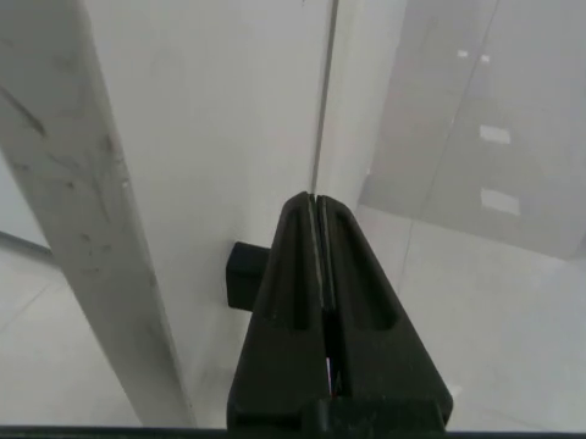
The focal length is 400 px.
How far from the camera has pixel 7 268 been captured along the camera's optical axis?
100.2 cm

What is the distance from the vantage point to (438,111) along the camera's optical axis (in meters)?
1.01

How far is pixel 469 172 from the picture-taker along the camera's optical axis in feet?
3.53

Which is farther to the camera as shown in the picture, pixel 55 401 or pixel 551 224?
pixel 551 224

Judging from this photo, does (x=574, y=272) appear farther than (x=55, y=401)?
Yes

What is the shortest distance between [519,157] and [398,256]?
403mm

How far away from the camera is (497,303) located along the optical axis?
1.04 metres

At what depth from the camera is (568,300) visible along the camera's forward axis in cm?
106.7

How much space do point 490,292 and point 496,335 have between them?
0.475 feet

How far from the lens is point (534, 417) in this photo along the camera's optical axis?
0.81m

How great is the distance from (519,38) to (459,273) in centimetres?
60.1

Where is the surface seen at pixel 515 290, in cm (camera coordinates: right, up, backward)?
(60.0, -19.3, -108.2)

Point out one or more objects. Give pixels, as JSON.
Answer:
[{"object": "black handle", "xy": [248, 274]}]

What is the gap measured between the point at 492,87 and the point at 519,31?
0.13 m

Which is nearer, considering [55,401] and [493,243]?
[55,401]

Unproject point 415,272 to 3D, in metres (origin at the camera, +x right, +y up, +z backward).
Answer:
(0.342, -0.149, -1.118)

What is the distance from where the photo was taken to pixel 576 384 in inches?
34.26

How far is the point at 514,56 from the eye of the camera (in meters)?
0.88
